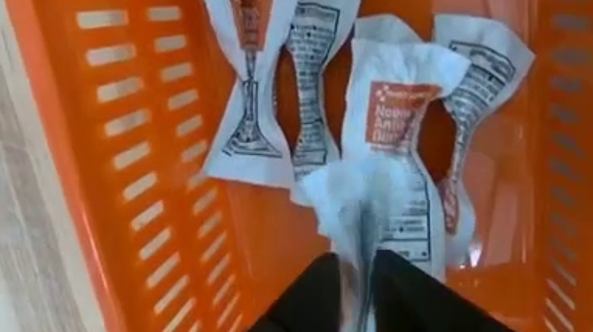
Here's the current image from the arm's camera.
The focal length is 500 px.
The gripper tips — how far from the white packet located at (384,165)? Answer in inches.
1

